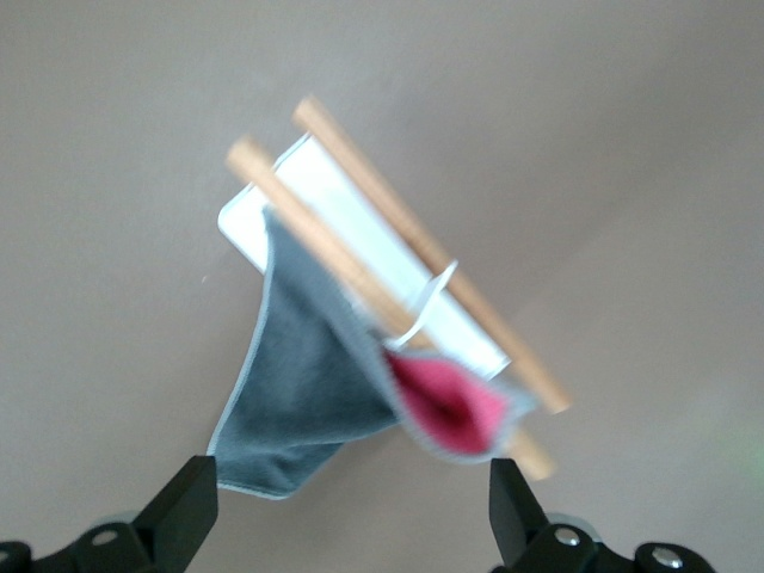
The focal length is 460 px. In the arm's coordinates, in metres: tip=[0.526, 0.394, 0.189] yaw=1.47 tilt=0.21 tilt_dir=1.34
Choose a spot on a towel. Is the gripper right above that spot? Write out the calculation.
Towel: at (322, 384)
Going straight down, the gripper lands at: (321, 350)
Gap right in the image ≈ 0.001 m
Gap up in the image ≈ -0.027 m
Image right, in the arm's axes = (cos(yaw), sin(yaw)) = (cos(1.47), sin(1.47)) = (0.101, 0.995)
Image up, in the arm's axes = (-sin(yaw), cos(yaw)) = (-0.995, 0.101)
Move = gap right × image right + gap up × image up = 0.001 × (0.101, 0.995) + (-0.027) × (-0.995, 0.101) = (0.027, -0.002) m
Target = tip + move = (0.526, 0.394) + (0.027, -0.002) = (0.553, 0.392) m
Distance to move = √(0.027² + (-0.002)²) = 0.027 m
Lined up (within 0.02 m)? 0.027 ≥ 0.02, so no
